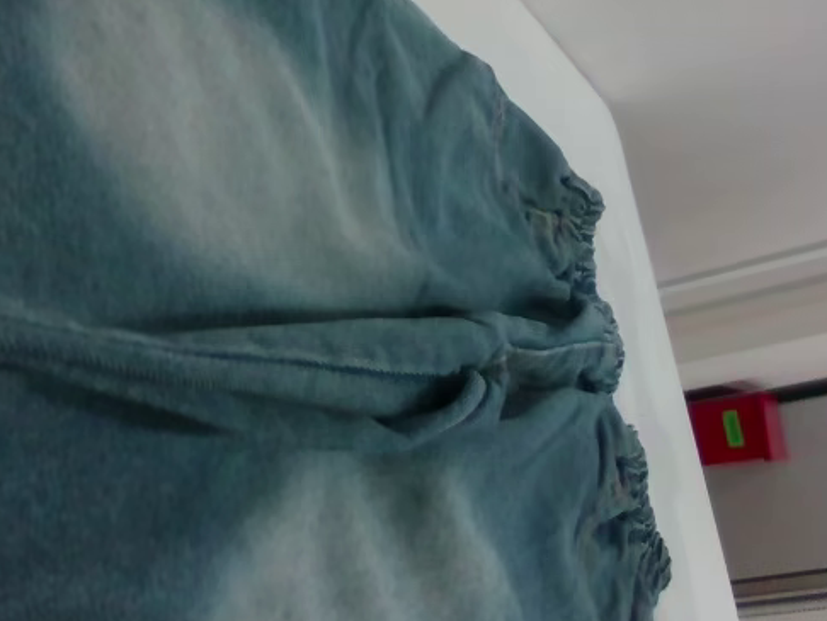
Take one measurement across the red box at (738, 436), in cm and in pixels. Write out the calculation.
True size: about 15.2 cm
Edges: (731, 395), (743, 460)
Size in pixels = sqrt((743 - 731)^2 + (460 - 395)^2) = 66 px
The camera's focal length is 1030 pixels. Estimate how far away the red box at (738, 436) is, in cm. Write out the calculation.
Distance = focal length * true size / size in pixels = 1030 * 15.2 / 66 = 237.2 cm
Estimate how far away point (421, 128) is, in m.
0.42
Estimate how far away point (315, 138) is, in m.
0.34
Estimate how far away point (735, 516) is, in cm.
245.1
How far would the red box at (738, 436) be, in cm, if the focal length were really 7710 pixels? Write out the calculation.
Distance = focal length * true size / size in pixels = 7710 * 15.2 / 66 = 1775.6 cm
